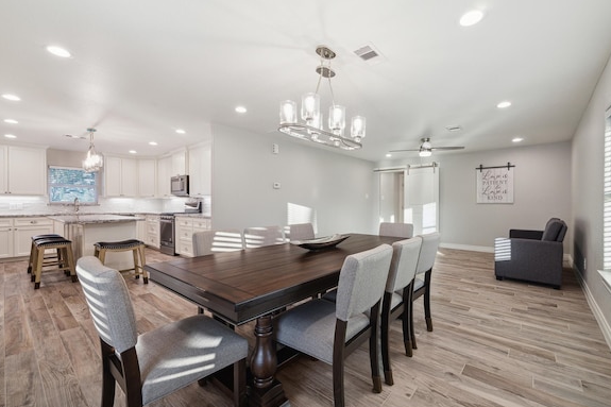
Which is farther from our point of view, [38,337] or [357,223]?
[357,223]

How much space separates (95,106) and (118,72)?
4.22 ft

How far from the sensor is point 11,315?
2835 mm

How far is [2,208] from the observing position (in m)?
5.76

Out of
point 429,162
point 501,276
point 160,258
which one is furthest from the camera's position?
point 429,162

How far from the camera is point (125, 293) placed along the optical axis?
3.71 feet

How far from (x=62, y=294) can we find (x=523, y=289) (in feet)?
19.5

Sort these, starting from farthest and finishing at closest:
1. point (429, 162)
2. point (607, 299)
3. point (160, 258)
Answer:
point (429, 162)
point (160, 258)
point (607, 299)

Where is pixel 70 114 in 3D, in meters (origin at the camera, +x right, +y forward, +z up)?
(-3.20, 3.83, 1.22)

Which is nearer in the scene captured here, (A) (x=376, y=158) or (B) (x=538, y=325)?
(B) (x=538, y=325)

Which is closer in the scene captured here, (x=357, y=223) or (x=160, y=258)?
(x=160, y=258)

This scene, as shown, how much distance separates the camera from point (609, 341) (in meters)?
2.07

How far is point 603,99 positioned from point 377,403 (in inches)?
132

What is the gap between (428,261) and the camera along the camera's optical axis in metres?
2.22

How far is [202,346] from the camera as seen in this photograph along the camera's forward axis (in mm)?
1304

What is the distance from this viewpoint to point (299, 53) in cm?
222

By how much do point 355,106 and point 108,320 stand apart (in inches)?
124

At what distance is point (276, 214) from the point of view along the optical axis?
16.5 ft

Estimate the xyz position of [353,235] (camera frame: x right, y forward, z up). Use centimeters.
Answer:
(61, 338, -41)

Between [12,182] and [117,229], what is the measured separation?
3.21 meters

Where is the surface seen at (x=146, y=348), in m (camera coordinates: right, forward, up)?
(-0.75, 1.29, -0.69)

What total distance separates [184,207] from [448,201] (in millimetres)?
6595

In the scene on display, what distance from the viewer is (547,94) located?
293cm
